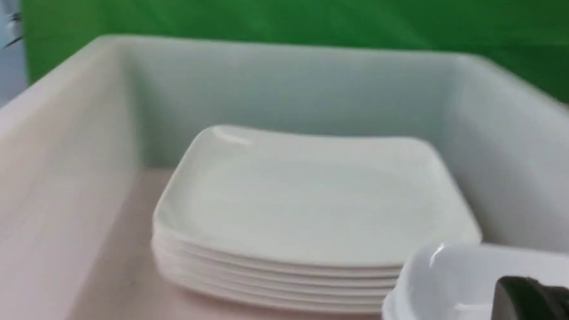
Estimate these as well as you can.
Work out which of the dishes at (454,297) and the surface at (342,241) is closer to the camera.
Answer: dishes at (454,297)
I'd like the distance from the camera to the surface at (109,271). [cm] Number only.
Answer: 42.2
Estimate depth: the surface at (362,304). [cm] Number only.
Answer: 37.6
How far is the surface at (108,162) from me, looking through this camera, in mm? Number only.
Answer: 491
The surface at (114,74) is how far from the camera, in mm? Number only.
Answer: 530
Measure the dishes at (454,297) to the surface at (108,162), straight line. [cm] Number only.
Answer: 31.6
